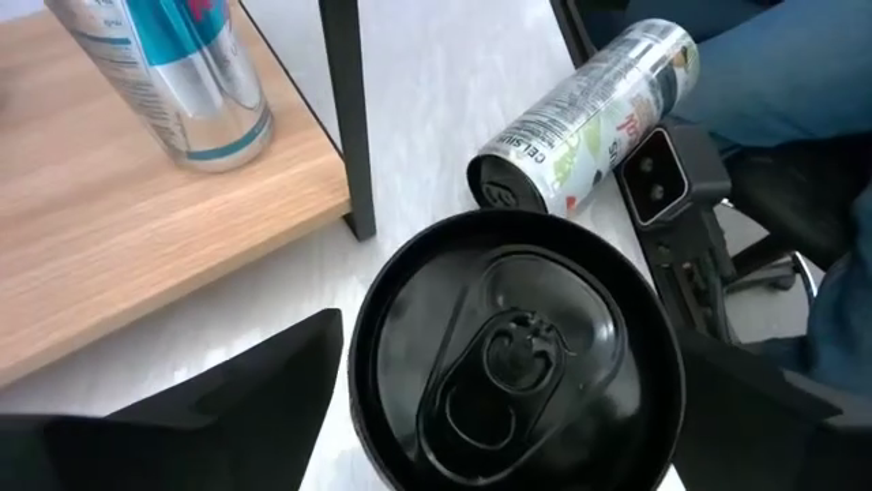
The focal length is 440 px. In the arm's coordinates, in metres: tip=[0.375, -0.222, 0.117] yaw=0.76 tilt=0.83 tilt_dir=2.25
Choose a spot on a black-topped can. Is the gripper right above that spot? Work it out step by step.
Black-topped can: at (525, 328)
Where the gripper would land: (480, 326)
Offset right in the picture ≈ 0.002 m
Offset up in the picture ≈ -0.011 m
Picture right, in the arm's axes = (cos(yaw), sin(yaw)) = (cos(0.76), sin(0.76)) = (0.725, 0.689)
Picture up, in the arm's axes = (-sin(yaw), cos(yaw)) = (-0.689, 0.725)
Move = offset right × picture right + offset up × picture up = 0.002 × (0.725, 0.689) + (-0.011) × (-0.689, 0.725) = (0.009, -0.007) m
Target = tip + move = (0.375, -0.222) + (0.009, -0.007) = (0.384, -0.229) m
Length of the move = √(0.009² + (-0.007)²) = 0.011 m
Lined up (within 0.02 m)? 0.011 < 0.02, so yes
